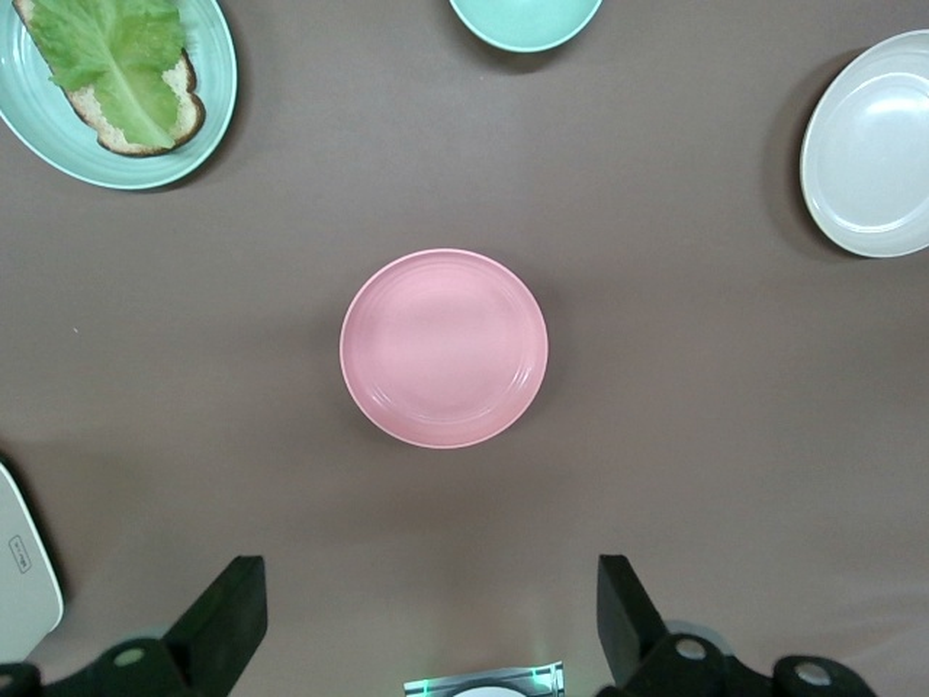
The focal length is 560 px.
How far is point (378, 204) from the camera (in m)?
0.516
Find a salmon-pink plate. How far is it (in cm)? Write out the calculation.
Position in the image: (444, 346)
Edges: (340, 349), (547, 349)
Size in the image = 547 - 340 = 207 px
Real size ~ 19.8 cm
Depth = focal length * real size / size in the image = 560 * 19.8 / 207 = 53.6 cm
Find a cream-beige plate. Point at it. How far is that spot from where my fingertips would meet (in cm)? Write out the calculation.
Where the fingertips would meet: pixel (433, 567), depth ~ 16.4 cm
Cream-beige plate: pixel (877, 144), depth ~ 52.4 cm
Ahead = object depth - fingertip depth = 52.4 - 16.4 = 36.0 cm
Right of the fingertips ~ 39.4 cm
Down from the fingertips ~ -26.0 cm
Total distance = sqrt(ahead**2 + right**2 + down**2) = sqrt(36.0**2 + 39.4**2 + (-26.0)**2) = 59.4 cm
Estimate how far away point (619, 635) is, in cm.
12.7
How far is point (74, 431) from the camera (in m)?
0.556
